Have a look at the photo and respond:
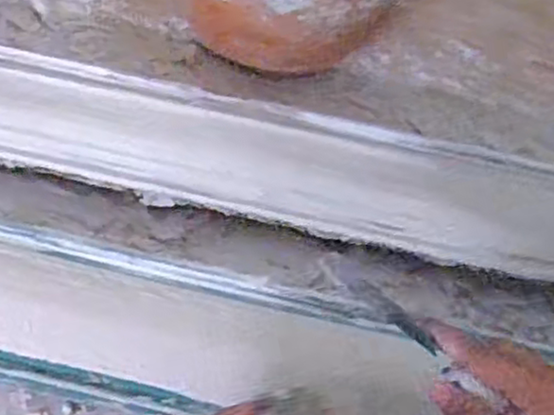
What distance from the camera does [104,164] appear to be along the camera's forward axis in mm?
539

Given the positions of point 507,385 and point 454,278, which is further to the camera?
point 454,278

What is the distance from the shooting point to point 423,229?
565 millimetres

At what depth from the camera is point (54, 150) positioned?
1.776 feet

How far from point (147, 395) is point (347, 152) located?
242 mm

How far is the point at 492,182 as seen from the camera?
22.98 inches

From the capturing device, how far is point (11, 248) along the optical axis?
1.621 feet

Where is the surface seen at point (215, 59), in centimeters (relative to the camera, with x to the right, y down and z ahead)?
(-6.0, -14.4, 66.0)

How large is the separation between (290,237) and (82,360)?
0.202m

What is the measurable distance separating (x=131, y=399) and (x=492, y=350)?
23.3 cm

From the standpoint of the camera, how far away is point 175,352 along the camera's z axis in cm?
50.1

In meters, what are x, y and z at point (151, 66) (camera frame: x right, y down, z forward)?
(-0.118, -0.132, 0.633)

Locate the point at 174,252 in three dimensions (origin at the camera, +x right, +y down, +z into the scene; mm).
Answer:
(-85, 37, 572)

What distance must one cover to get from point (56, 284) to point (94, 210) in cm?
9.1

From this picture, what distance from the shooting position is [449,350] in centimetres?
41.7

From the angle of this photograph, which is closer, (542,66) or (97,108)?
(97,108)

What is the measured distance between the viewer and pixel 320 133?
0.573m

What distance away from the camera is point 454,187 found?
57.6 cm

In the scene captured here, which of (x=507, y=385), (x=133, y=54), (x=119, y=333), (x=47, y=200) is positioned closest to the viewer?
(x=507, y=385)

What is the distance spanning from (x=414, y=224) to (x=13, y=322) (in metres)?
0.311

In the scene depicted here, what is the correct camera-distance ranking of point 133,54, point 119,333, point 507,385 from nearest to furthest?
point 507,385 < point 119,333 < point 133,54

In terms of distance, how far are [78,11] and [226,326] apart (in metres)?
0.339
